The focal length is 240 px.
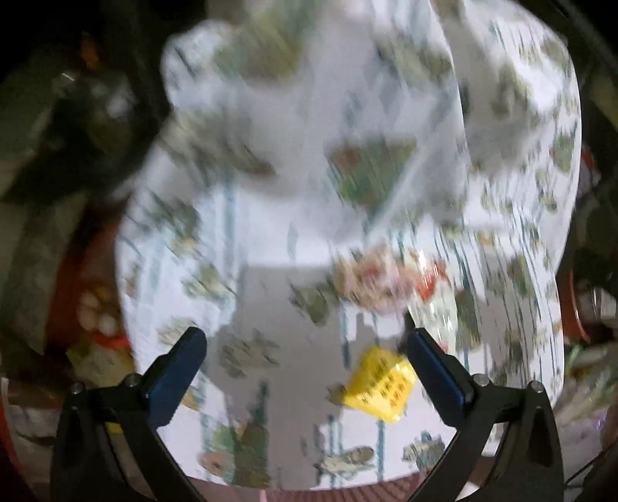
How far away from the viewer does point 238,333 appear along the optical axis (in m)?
0.20

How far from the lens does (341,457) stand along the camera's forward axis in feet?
0.49

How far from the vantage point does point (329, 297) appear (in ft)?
0.72

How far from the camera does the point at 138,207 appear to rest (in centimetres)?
15.0

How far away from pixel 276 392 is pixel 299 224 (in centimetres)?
15.2

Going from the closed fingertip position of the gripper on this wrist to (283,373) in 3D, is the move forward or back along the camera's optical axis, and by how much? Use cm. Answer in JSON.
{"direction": "forward", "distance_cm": 5.5}

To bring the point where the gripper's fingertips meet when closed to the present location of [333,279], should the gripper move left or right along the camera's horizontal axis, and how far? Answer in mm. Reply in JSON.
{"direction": "right", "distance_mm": 25}

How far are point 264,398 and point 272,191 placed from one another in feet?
0.56

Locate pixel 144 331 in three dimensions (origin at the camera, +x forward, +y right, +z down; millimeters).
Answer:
(176, -152, 66)

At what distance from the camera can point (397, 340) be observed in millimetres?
203

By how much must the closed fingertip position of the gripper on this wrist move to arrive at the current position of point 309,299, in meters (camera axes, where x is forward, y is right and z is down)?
(0.087, 0.003, 0.001)

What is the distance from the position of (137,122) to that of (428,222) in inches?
16.97

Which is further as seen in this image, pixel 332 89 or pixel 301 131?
pixel 301 131

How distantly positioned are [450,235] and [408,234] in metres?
0.07

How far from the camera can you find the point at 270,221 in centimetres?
20.5

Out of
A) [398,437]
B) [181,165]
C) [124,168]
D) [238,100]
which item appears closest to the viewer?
[238,100]

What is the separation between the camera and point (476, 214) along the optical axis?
0.24 meters

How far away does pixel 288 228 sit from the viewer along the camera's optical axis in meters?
0.22

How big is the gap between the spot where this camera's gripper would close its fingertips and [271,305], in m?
0.09

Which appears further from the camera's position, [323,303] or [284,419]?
[323,303]

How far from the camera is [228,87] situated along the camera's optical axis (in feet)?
0.27

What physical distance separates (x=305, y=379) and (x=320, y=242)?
0.13 m

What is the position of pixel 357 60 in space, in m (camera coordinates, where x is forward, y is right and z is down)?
(0.087, 0.026, -0.102)

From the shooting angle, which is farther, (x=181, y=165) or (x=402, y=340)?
(x=402, y=340)

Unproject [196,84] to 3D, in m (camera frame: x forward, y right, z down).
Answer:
(0.083, -0.055, -0.087)

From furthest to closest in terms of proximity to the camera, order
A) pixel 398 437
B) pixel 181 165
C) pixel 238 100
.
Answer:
pixel 398 437 → pixel 181 165 → pixel 238 100

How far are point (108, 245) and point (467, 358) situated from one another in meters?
0.49
